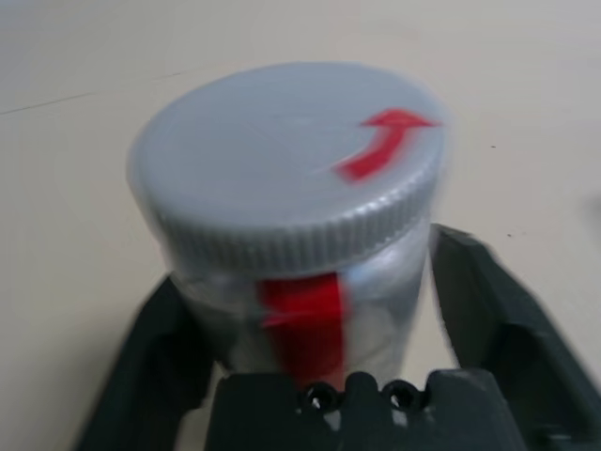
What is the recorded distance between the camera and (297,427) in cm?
5.8

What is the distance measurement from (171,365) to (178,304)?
14mm

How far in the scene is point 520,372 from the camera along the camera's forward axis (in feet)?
0.250

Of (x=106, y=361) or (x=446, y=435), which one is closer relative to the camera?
(x=446, y=435)

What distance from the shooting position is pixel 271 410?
6.2 centimetres

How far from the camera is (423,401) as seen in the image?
63 millimetres

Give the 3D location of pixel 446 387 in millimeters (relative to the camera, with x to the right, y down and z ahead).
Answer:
(25, 27, 63)

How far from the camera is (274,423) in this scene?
60 millimetres

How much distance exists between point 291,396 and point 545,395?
0.049m

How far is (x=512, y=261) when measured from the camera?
18.2 centimetres

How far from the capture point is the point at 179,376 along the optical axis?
87 millimetres

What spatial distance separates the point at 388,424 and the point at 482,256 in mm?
56

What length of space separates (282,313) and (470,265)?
0.050m

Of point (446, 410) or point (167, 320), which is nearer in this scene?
point (446, 410)

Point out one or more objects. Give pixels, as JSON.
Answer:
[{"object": "silvery bottle", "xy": [300, 235]}]

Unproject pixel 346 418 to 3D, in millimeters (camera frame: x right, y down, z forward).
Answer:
(7, 30, 58)

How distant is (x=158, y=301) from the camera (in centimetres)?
9.0

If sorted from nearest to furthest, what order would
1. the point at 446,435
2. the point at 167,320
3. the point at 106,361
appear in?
the point at 446,435 < the point at 167,320 < the point at 106,361
